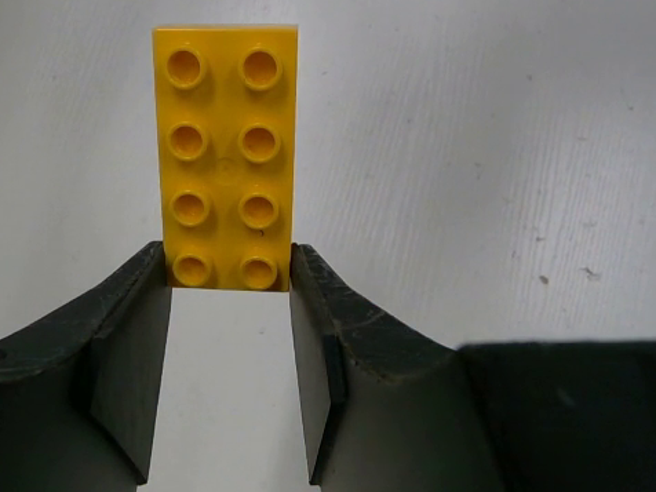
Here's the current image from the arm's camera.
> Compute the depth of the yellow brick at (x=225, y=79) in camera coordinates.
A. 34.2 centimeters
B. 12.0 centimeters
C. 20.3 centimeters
B.
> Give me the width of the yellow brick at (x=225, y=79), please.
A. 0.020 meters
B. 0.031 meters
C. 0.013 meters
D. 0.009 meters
B.
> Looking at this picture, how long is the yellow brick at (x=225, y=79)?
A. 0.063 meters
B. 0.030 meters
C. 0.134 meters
A.
